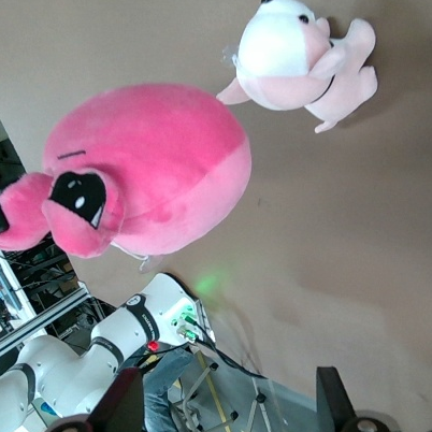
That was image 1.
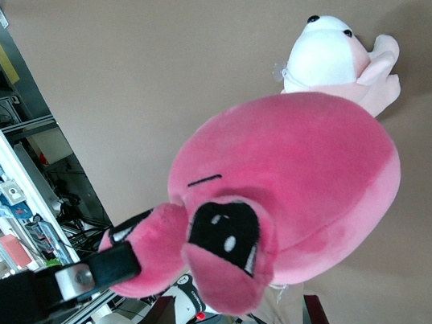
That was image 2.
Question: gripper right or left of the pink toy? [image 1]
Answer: Left.

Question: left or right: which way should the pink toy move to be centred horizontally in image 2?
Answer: Left.

